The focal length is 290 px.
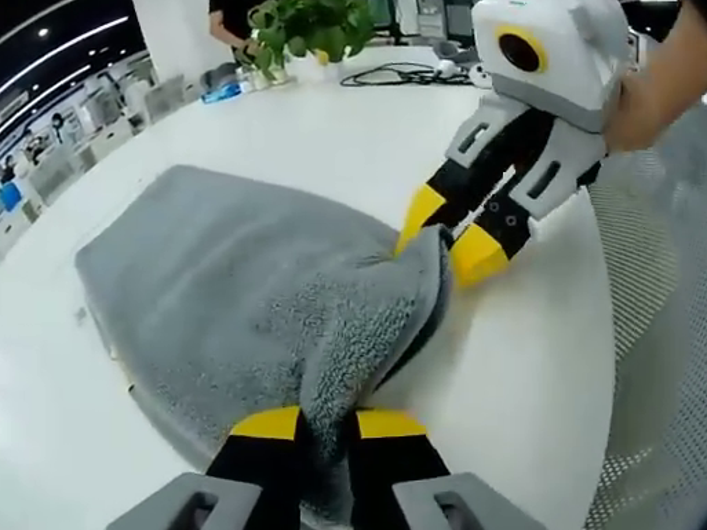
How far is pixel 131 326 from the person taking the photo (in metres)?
0.149

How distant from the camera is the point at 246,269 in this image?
0.169m

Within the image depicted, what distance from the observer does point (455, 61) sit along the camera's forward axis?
60.2 cm

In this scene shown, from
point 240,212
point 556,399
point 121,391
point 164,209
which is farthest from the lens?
point 164,209

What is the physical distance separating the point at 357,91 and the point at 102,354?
585 millimetres

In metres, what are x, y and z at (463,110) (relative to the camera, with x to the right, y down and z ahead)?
(0.173, -0.240, 0.386)

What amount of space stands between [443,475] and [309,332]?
0.088 m

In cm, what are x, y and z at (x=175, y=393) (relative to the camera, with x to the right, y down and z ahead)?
(-9.0, 6.5, 11.8)

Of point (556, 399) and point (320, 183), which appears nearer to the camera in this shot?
point (556, 399)

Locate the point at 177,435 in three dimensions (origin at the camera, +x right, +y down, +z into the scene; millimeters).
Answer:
(-88, 85, 108)

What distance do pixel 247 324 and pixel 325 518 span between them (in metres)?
0.102

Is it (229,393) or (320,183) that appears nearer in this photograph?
(229,393)

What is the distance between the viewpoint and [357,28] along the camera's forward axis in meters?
0.508

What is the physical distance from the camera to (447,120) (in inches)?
13.95

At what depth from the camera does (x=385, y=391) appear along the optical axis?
5.01 inches

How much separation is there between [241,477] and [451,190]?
0.542 feet

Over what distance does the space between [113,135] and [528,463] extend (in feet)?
9.569

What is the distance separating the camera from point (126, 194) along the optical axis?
353 mm

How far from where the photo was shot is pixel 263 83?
70.0 cm

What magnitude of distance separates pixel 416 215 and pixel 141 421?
8.06 inches

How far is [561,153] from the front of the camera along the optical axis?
0.115m

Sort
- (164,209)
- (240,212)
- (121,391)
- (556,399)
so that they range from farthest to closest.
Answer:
(164,209)
(240,212)
(121,391)
(556,399)

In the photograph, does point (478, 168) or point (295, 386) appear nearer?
point (295, 386)
